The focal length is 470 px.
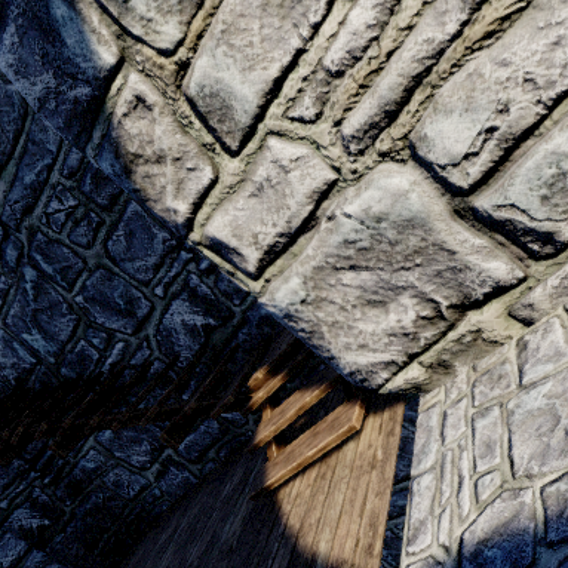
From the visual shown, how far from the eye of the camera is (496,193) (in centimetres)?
204

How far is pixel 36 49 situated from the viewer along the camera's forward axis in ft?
7.88

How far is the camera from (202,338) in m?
4.92

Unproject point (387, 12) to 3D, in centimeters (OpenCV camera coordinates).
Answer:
(38, -98, 192)

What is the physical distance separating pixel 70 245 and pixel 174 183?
2.97 m

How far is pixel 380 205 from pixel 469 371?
95 centimetres

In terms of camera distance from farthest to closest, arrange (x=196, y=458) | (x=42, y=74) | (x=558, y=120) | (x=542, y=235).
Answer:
(x=196, y=458), (x=42, y=74), (x=542, y=235), (x=558, y=120)

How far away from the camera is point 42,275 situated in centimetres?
523

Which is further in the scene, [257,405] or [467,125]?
[257,405]

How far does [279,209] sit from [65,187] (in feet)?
10.3

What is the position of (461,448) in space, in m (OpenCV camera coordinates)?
(0.75, 0.70, 1.93)

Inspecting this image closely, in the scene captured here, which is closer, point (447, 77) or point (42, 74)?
point (447, 77)

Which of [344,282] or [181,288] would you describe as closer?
[344,282]

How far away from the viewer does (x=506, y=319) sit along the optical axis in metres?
2.23

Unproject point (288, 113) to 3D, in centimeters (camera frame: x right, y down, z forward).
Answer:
(2, -71, 216)

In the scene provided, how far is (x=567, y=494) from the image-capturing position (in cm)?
134

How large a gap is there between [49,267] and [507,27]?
475 centimetres

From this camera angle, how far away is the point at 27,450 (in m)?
6.67

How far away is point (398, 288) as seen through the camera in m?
2.32

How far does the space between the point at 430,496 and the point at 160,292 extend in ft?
11.8

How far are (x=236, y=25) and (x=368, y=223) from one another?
38.2 inches

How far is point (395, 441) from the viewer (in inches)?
95.1

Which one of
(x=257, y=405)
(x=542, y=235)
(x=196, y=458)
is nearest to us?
(x=542, y=235)
